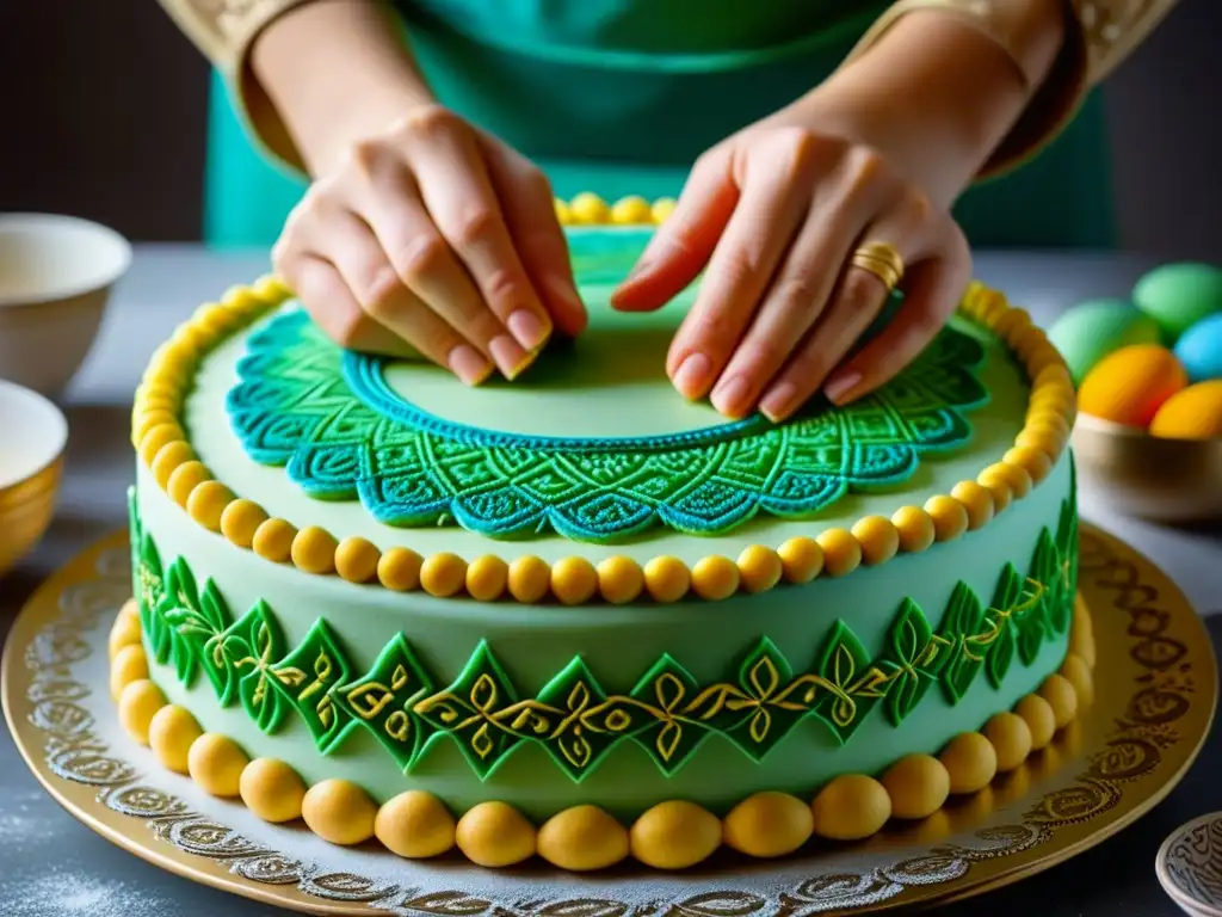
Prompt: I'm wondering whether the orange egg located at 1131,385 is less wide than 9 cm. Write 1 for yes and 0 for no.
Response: 1

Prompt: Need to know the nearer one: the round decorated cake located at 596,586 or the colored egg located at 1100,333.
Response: Looks like the round decorated cake.

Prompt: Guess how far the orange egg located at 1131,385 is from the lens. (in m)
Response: The depth is 1.153 m.

